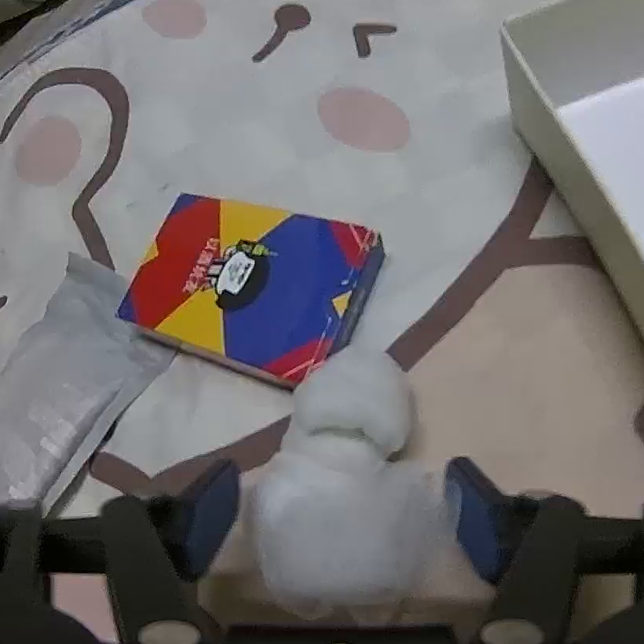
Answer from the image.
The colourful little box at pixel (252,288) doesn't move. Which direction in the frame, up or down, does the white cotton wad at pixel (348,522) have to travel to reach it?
Up.
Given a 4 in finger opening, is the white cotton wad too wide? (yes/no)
No.
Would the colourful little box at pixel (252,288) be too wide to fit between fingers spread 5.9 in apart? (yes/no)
No.
